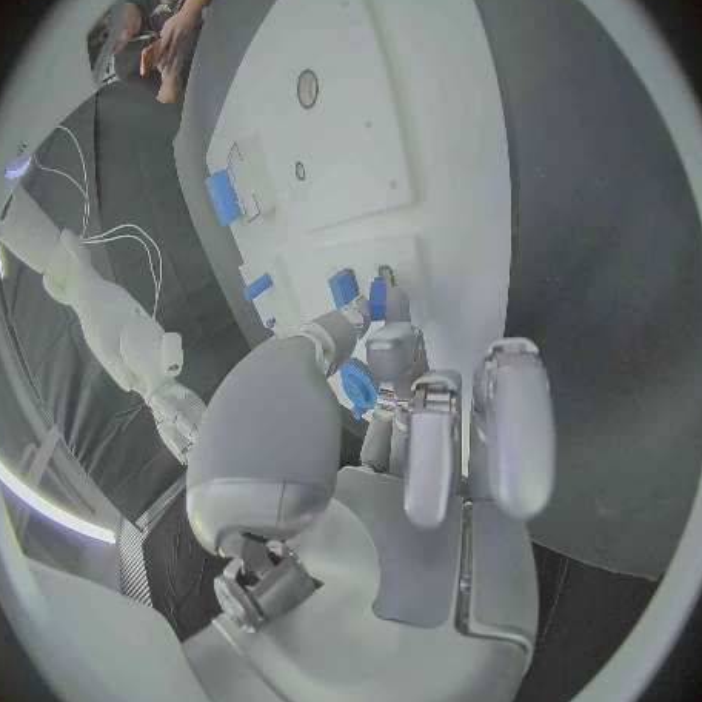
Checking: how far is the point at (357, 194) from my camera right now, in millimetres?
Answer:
roughly 117 millimetres
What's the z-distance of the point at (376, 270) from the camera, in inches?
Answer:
roughly 5.5 inches
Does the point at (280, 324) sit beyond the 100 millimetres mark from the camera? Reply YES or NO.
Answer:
YES
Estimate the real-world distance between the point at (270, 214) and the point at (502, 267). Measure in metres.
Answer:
roughly 0.223 metres
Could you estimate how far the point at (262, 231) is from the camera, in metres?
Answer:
roughly 0.233 metres
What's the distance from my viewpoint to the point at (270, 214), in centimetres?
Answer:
roughly 20.4 centimetres
